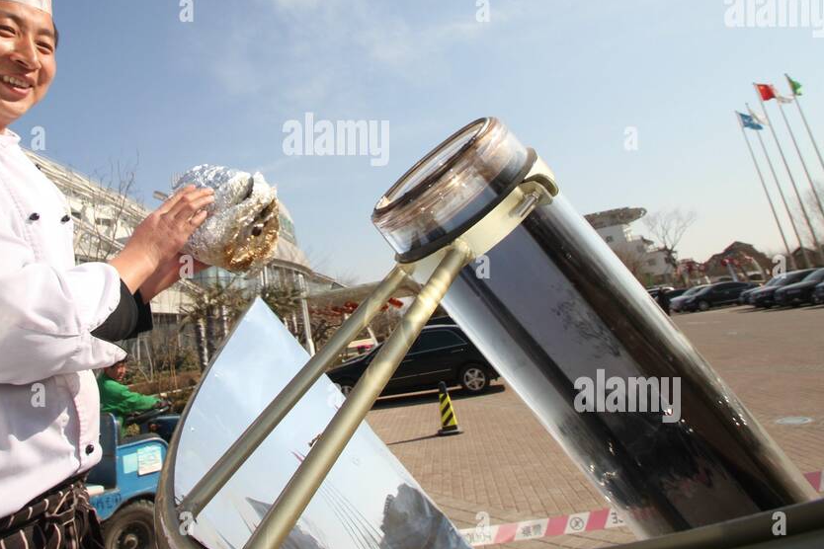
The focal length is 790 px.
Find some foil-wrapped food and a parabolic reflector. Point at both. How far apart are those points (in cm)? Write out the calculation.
Foil-wrapped food: pixel (233, 218), depth ≈ 126.0 cm
Parabolic reflector: pixel (345, 498), depth ≈ 116.4 cm
Gap in the image plane ≈ 44.5 cm
Depth gap = 126.0 - 116.4 = 9.6 cm
Total distance = √(gap in the image plane² + depth gap²) = √(44.5² + 9.6²) = 45.5 cm
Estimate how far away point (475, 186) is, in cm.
85.1
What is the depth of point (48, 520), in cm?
108.3
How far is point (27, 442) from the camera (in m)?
1.058
